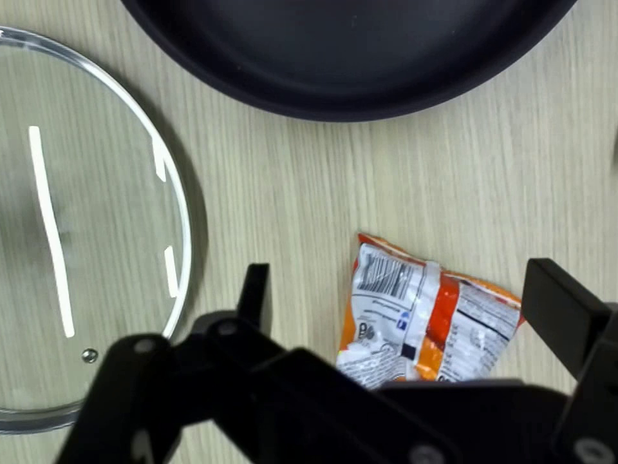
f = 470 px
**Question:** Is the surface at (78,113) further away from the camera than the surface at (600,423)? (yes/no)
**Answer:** Yes

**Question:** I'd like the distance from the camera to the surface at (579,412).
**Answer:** ~7.7 centimetres

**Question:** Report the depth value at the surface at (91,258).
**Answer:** ~32.8 centimetres

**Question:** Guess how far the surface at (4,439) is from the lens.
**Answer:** ~35.4 centimetres

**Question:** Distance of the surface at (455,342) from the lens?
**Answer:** ~27.4 centimetres

